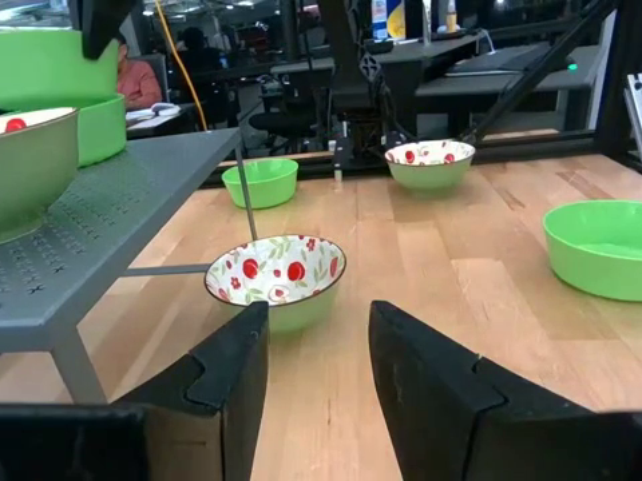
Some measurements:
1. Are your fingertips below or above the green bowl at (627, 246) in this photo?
The fingertips appear below the green bowl at (627, 246) in the photo.
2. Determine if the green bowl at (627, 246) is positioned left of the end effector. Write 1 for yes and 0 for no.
0
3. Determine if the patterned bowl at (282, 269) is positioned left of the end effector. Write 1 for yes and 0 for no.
1
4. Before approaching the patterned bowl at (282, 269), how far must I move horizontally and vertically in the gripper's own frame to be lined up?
You'd move 1.0 centimetres to the left and 11.2 centimetres down.
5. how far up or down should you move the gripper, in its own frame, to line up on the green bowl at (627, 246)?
The up/down move of the end effector in its own frame that lines it up with the green bowl at (627, 246) is 8.5 centimetres down.
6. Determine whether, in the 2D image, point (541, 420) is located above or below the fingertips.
In the 2D image, point (541, 420) is below the fingertips.
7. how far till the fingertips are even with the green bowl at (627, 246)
Around 28.9 centimetres to go.
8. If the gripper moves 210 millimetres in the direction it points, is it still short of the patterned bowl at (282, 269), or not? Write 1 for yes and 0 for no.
1
